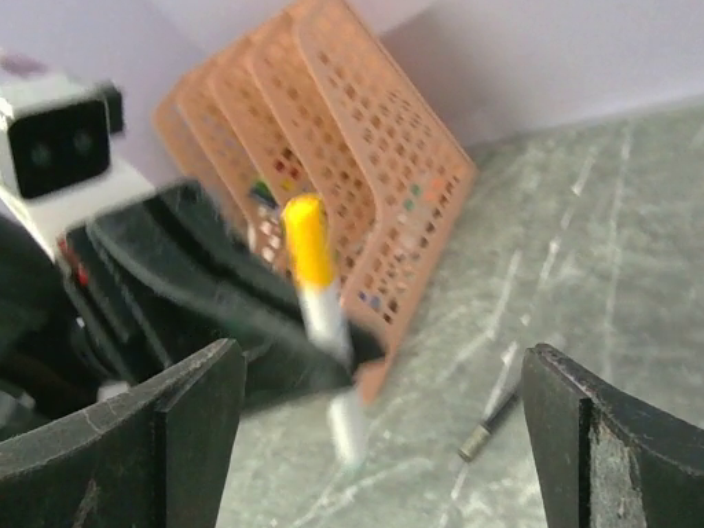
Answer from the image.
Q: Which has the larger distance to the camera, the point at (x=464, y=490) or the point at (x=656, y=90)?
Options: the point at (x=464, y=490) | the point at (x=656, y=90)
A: the point at (x=656, y=90)
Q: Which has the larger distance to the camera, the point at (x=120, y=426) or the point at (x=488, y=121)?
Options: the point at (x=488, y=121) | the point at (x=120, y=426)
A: the point at (x=488, y=121)
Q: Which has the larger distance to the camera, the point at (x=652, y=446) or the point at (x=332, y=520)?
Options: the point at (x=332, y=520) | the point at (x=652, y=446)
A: the point at (x=332, y=520)
